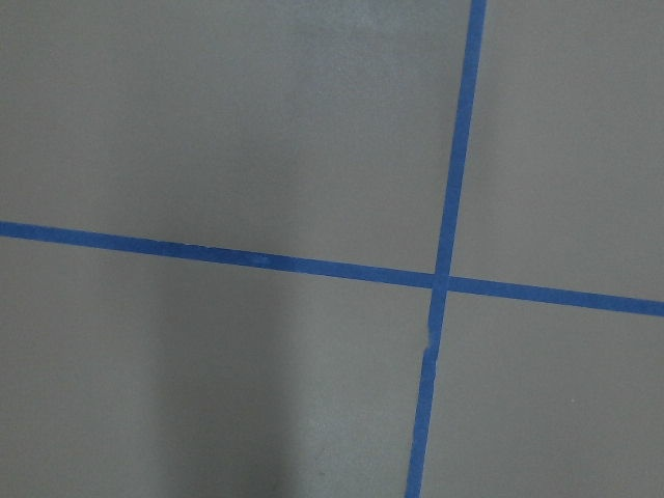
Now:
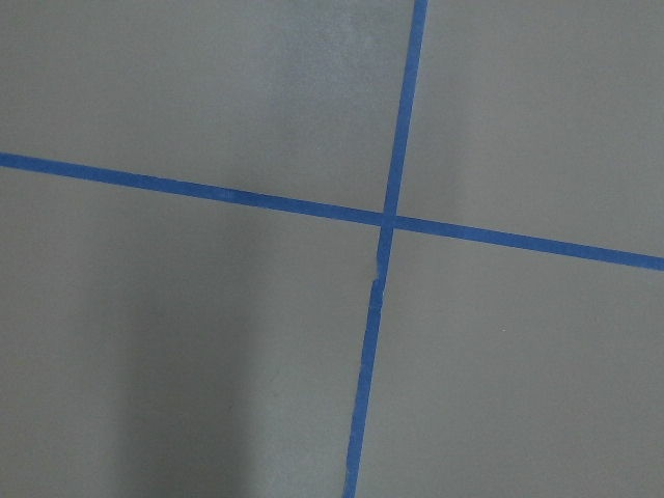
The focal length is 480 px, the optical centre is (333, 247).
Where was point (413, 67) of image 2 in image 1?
[468, 103]
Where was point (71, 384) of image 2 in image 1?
[105, 467]
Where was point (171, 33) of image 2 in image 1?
[189, 77]
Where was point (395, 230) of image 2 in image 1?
[449, 293]
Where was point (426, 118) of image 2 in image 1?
[484, 163]
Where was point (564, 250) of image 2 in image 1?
[643, 308]
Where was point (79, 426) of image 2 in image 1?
out of view
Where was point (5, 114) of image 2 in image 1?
[14, 180]
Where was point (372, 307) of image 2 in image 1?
[424, 379]
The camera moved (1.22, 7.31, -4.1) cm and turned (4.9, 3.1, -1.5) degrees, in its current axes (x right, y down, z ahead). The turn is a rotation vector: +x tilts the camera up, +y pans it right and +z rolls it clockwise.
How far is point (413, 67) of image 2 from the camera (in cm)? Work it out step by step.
Match in image 1: (468, 103)
Lens distortion: small
Without the rotation = (468, 103) rotated by (-4.9, -3.1, 1.5) degrees = (441, 151)
Shift in y = 151 − 67 = 84 px
Pixels from centre = 151 − 247 = -96 px
Depth = (focal length × move down − pixels from centre × move ahead) / shift = (480 × 7.31 − (-96) × (-4.1)) / 84 = (3508.8 − 393.6) / 84 = 3115.2 / 84 = 37.1 cm
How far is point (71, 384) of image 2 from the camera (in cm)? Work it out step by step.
Match in image 1: (105, 467)
Lens distortion: small
Without the rotation = (105, 467) rotated by (-4.9, -3.1, 1.5) degrees = (54, 519)
Shift in y = 519 − 384 = 135 px
Pixels from centre = 519 − 247 = 272 px
Depth = (focal length × move down − pixels from centre × move ahead) / shift = (480 × 7.31 − 272 × (-4.1)) / 135 = (3508.8 − (-1115.2)) / 135 = 4624 / 135 = 34.3 cm
